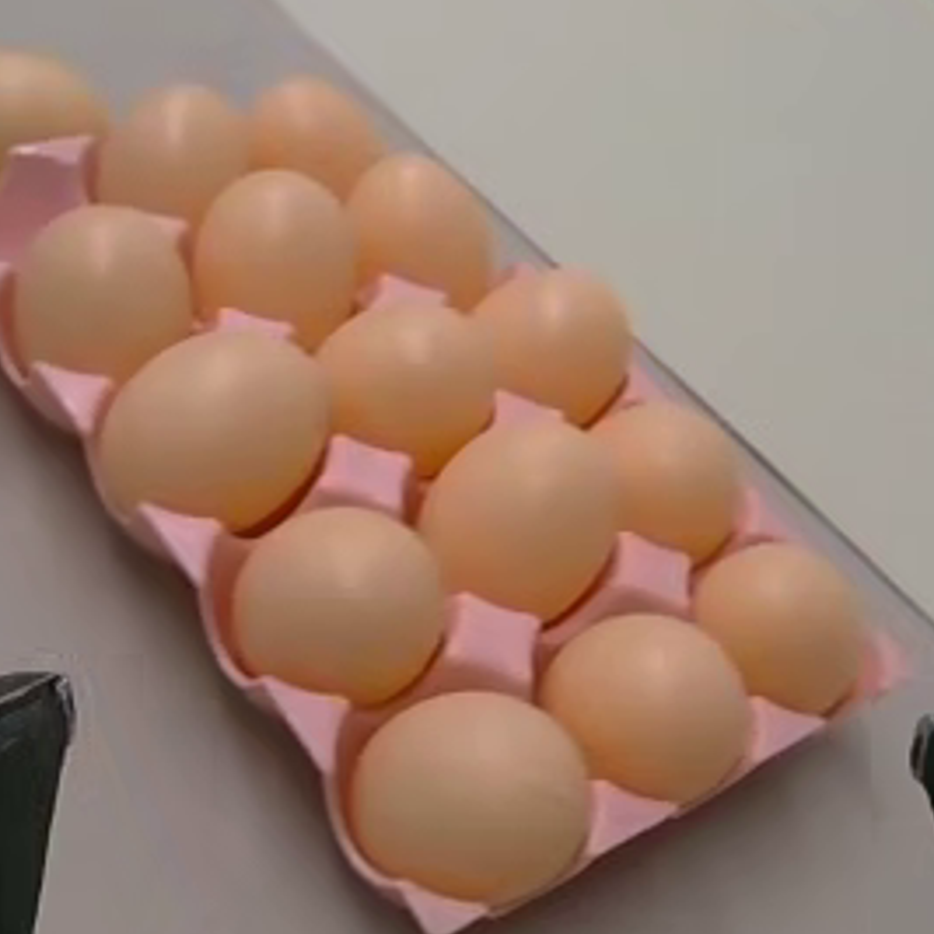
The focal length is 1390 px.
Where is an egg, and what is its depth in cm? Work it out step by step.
Location: (467, 802)
Opposite edges: (357, 756), (586, 832)
Span in pixels = sqrt((586 - 357)**2 + (832 - 756)**2) = 241 px
Actual span ~ 4.2 cm
Depth = focal length * actual span / span in pixels = 1390 * 4.2 / 241 = 24.2 cm
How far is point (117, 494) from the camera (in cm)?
27.6
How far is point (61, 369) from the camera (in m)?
0.29
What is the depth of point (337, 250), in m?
0.33
